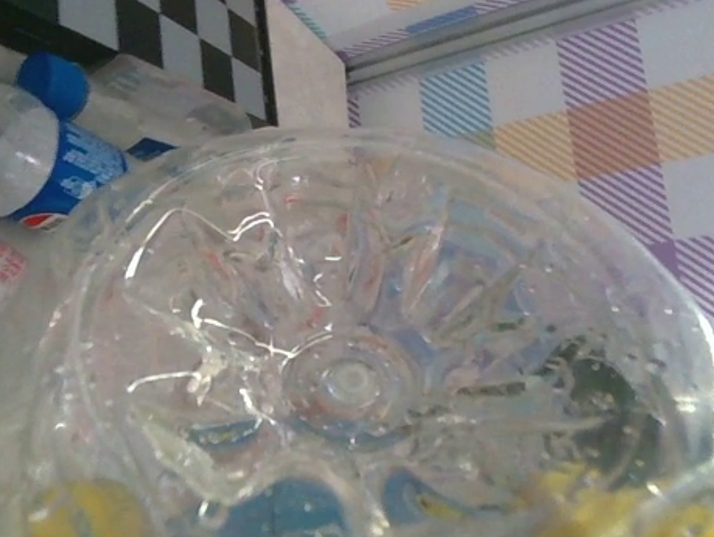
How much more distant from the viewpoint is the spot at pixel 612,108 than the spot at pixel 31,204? The camera's distance to the spot at pixel 612,108 is greater than its distance to the spot at pixel 31,204 by 44.3 cm.
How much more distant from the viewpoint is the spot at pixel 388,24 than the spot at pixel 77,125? The camera's distance to the spot at pixel 388,24 is greater than its distance to the spot at pixel 77,125 by 43.6 cm.
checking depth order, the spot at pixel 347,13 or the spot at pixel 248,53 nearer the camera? Between the spot at pixel 347,13 and the spot at pixel 248,53, the one closer to the camera is the spot at pixel 248,53.
